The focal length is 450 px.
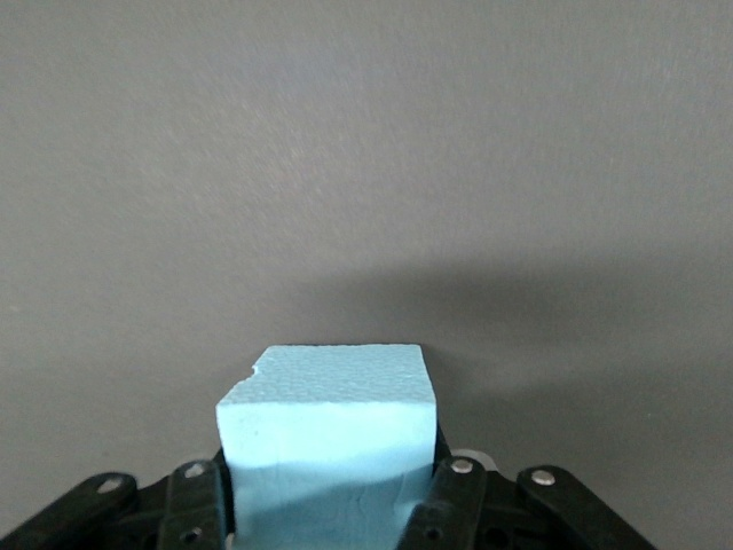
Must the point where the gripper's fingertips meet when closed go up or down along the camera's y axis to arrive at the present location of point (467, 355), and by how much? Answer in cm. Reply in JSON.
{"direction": "up", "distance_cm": 3.3}

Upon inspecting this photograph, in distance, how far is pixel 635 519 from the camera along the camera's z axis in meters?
0.174

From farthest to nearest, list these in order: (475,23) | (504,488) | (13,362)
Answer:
(13,362) > (475,23) > (504,488)

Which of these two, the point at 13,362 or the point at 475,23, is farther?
the point at 13,362

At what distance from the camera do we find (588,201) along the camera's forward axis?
0.162 metres

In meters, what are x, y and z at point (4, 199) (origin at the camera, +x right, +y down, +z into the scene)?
(-0.144, -0.031, 0.173)

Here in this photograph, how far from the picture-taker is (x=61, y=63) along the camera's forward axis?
0.166m

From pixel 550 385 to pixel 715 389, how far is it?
62 millimetres

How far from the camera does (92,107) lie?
167mm

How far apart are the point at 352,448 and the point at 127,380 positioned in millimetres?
110

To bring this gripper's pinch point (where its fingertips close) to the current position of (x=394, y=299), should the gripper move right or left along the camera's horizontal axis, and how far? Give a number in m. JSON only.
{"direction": "right", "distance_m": 0.020}

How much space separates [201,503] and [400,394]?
5.5 cm

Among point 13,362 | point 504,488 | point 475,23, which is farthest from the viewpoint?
point 13,362

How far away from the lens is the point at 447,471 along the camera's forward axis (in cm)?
11.2

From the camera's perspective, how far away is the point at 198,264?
6.76 inches

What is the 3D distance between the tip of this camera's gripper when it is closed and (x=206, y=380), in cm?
6.0

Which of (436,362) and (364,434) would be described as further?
(436,362)

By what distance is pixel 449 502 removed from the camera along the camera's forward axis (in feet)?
0.311

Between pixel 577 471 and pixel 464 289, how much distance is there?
8.5 centimetres

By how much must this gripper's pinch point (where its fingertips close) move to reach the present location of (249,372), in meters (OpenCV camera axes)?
(-0.038, -0.025, 0.011)

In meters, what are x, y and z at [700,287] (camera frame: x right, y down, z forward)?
(0.122, 0.003, 0.163)

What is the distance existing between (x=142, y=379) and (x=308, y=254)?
3.35 inches

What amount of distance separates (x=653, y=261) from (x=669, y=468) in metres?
0.081

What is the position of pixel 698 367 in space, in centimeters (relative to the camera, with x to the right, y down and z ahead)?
(12.4, 3.3, 16.6)

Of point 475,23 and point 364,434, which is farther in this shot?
point 475,23

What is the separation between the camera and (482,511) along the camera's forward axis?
100 mm

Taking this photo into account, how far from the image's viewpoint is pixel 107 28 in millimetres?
164
